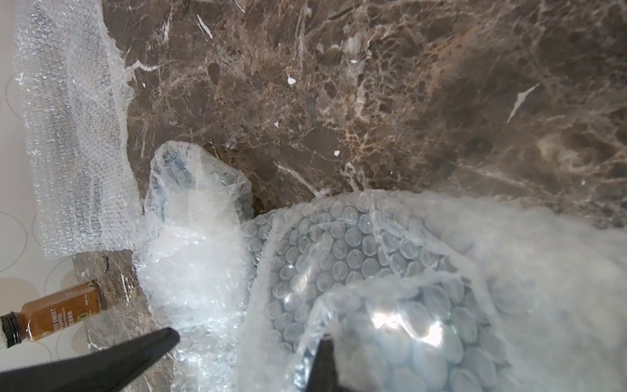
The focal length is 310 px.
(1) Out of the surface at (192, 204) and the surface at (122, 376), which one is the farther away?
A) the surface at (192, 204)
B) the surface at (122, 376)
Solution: A
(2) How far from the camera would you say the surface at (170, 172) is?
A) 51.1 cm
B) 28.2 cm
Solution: B
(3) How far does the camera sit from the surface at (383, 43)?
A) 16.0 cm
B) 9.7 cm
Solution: A
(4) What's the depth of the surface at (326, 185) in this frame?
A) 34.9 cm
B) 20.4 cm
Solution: B
